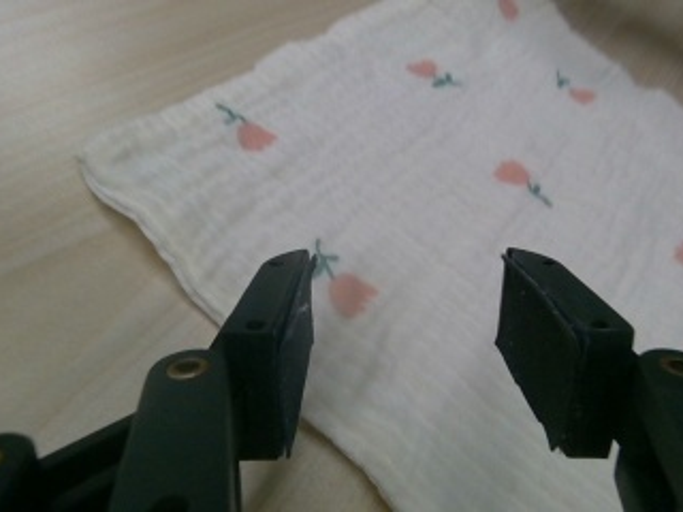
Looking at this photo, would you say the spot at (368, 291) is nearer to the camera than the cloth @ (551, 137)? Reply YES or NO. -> YES.
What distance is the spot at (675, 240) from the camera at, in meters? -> About 0.204 m.
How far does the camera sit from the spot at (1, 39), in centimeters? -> About 18.7 cm.
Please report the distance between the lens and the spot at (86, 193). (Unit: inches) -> About 6.1 in.
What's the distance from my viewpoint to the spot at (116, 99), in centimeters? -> About 18.1 cm.
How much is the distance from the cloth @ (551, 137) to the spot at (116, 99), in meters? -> About 0.196 m.
